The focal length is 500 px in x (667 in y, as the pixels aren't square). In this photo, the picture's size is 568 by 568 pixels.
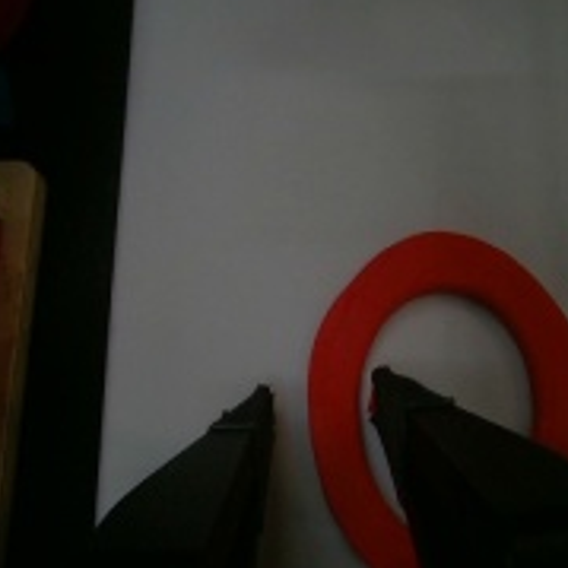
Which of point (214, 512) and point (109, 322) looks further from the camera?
point (109, 322)

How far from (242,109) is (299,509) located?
0.099 m

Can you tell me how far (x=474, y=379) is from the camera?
0.464 feet

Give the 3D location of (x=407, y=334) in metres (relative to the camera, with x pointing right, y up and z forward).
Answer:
(0.037, -0.011, 0.146)

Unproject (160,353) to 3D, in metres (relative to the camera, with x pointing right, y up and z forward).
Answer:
(-0.038, -0.016, 0.154)

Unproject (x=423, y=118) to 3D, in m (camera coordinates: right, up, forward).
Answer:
(0.046, 0.040, 0.163)

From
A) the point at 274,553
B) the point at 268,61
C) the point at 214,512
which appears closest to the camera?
the point at 214,512

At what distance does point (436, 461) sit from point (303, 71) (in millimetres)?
113

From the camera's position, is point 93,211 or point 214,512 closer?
point 214,512

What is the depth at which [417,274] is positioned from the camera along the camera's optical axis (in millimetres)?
144

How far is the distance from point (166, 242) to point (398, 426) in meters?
0.086

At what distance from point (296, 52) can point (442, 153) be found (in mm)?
56

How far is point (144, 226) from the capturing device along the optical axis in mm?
165

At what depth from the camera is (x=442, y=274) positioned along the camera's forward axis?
14.3 cm

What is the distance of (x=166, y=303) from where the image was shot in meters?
0.158

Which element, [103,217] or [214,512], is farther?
[103,217]

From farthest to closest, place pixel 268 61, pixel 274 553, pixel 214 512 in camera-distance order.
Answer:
pixel 268 61 > pixel 274 553 > pixel 214 512

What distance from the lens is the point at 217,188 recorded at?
0.541 feet

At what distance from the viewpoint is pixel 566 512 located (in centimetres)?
7.0

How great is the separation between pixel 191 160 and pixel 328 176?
0.149 feet

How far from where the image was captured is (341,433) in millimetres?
136

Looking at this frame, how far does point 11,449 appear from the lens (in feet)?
0.490

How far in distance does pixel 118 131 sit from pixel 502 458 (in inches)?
5.66
